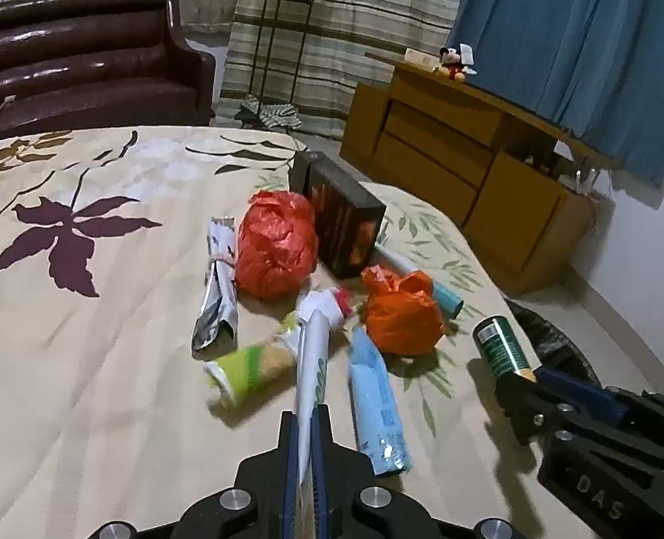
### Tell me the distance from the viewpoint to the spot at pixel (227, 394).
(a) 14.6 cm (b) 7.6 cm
a

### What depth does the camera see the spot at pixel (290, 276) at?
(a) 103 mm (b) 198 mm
b

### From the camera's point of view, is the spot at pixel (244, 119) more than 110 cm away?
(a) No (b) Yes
b

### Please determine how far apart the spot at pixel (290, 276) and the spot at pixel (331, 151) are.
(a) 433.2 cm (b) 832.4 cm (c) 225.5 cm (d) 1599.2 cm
c

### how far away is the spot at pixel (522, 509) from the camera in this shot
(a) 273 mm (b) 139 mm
b

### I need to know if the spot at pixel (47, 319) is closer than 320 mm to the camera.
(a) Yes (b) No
a

